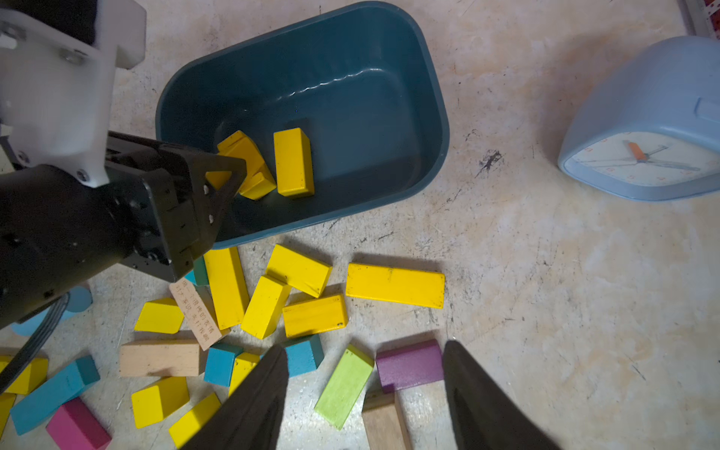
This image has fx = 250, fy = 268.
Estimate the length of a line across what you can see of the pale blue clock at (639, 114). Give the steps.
Physical size ≈ 11.2 cm
Edge pixels: (639, 54), (639, 200)
Apparent size = 200 - 54 = 146 px
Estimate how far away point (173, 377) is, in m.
0.252
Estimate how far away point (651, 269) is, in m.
0.226
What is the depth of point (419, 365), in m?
0.225
